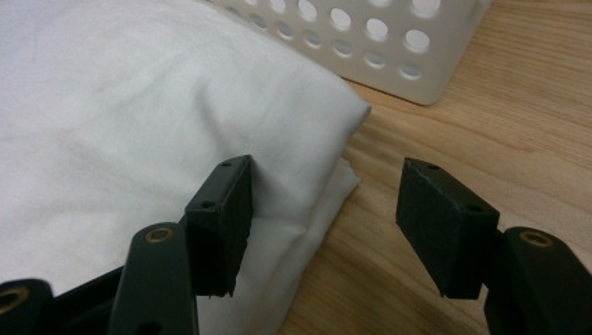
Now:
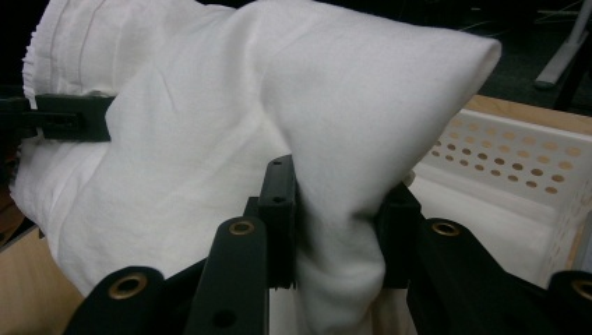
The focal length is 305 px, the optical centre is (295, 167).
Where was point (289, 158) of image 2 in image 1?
moved
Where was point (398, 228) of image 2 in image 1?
on the gripper
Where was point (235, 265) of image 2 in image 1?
on the gripper
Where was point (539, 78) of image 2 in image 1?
out of view
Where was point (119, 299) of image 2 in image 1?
on the gripper
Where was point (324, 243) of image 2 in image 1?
moved
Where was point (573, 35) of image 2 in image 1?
out of view
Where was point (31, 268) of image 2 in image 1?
out of view
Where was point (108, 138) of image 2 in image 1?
moved
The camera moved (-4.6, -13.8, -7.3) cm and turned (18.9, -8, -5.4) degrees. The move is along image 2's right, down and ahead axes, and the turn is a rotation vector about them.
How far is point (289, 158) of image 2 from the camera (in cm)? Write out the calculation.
Match in image 1: it moved, so can't triangulate
Depth by eye ~ 10.2 cm
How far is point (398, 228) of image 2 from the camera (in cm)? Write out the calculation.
Match in image 1: it moves with the camera, so can't triangulate
Depth by eye ~ 7.7 cm
